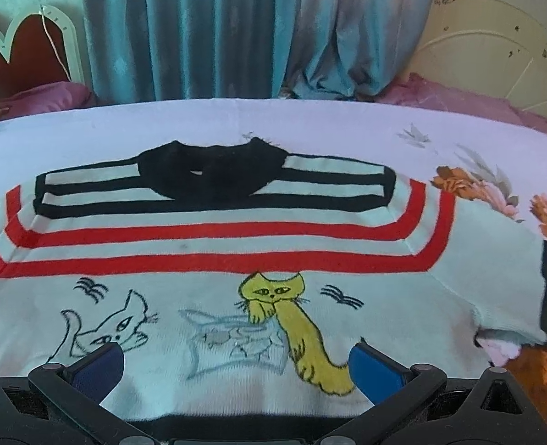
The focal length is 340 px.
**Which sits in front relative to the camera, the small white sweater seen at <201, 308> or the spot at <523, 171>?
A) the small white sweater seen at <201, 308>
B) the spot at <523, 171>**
A) the small white sweater seen at <201, 308>

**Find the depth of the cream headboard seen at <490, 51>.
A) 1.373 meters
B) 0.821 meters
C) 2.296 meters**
A) 1.373 meters

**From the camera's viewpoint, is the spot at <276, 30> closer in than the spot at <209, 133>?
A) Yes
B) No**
B) No

